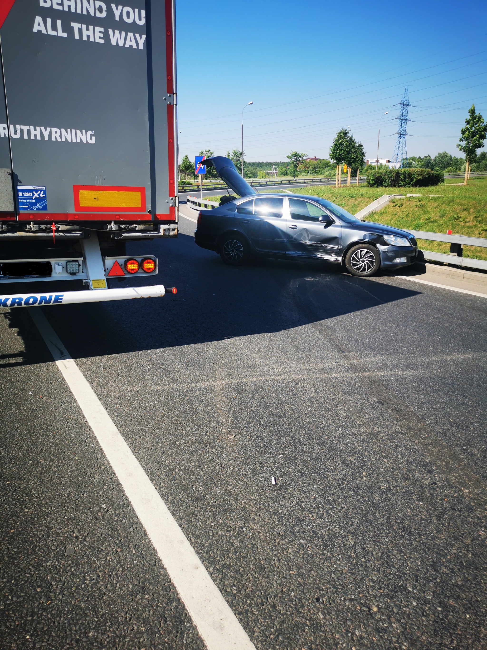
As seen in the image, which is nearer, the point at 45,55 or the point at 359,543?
the point at 359,543

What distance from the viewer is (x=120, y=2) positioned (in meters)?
4.46

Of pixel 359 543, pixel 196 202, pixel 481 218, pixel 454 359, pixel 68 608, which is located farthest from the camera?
pixel 196 202

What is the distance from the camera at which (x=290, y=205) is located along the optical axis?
10297 mm

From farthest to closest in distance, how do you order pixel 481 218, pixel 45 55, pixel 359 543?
pixel 481 218 > pixel 45 55 > pixel 359 543

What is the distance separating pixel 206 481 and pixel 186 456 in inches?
12.2

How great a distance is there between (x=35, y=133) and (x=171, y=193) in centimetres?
139

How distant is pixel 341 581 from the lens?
7.41ft

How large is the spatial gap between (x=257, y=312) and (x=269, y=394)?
2819mm

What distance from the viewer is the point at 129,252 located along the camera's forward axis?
38.0 feet

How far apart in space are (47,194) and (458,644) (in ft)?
14.8

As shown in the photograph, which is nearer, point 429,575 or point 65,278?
point 429,575

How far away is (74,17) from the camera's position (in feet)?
14.1

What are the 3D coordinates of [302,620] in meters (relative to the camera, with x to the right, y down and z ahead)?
(0.25, 1.27, 2.05)

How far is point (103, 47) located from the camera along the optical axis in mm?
4492

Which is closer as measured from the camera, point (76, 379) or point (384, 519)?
point (384, 519)

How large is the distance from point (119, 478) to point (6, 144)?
312cm

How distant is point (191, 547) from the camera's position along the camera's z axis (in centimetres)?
245

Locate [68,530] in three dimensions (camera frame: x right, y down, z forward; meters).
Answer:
(-0.93, 1.09, 2.54)

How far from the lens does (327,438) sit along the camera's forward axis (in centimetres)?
354

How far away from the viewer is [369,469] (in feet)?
10.4

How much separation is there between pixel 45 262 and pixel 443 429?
390cm

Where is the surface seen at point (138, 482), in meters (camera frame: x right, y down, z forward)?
(-0.65, 0.98, 2.96)
